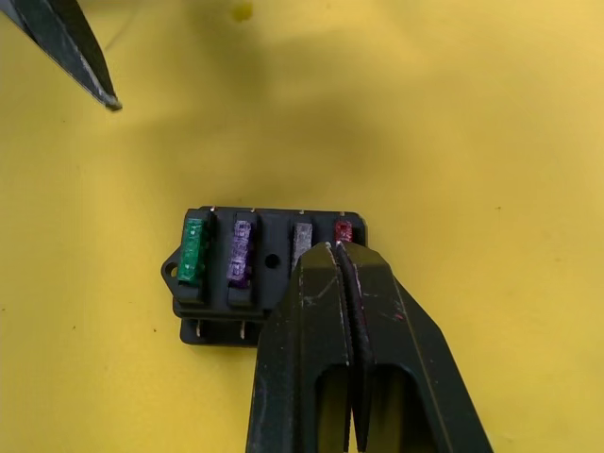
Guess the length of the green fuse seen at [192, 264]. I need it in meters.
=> Around 0.021 m, longest side.
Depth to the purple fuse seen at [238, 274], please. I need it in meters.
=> Looks like 0.117 m.
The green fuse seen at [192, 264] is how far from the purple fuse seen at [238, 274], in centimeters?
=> Roughly 1.5 cm in a straight line.
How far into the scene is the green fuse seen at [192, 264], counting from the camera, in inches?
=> Approximately 4.6 in.
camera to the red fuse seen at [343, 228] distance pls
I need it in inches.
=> The red fuse seen at [343, 228] sits about 4.9 in away.
